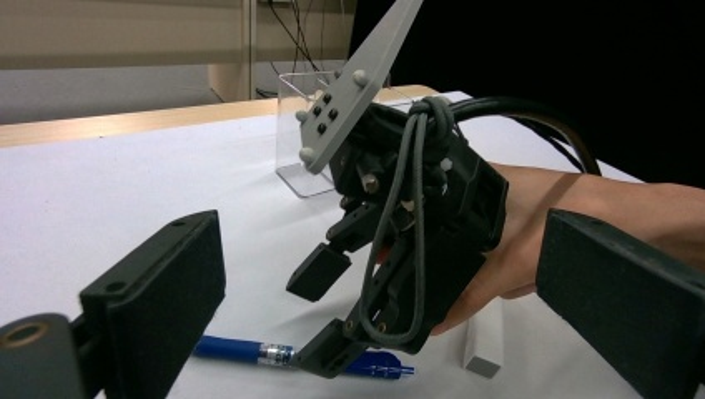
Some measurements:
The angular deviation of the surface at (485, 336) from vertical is 88°.
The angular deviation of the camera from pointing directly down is 54°.
